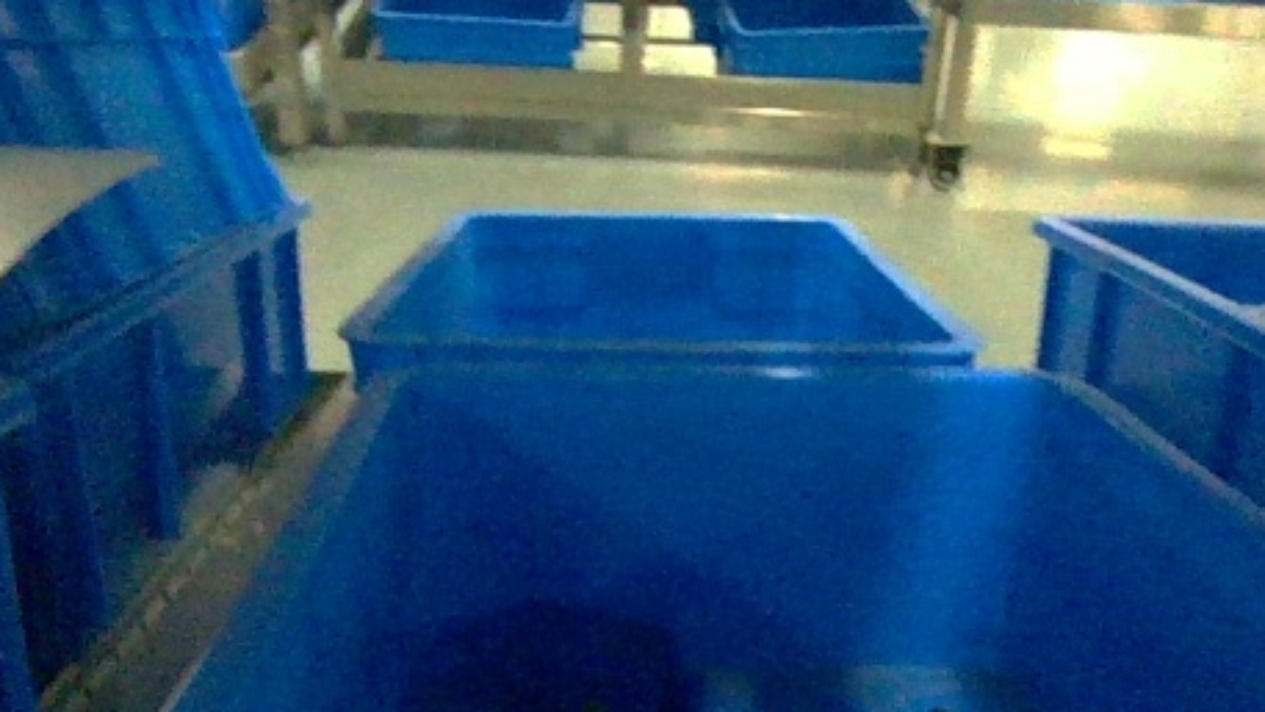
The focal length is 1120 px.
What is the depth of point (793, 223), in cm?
90.8
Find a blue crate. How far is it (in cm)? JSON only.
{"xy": [582, 289], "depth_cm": 92.5}
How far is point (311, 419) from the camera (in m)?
0.860
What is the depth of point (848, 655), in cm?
55.8
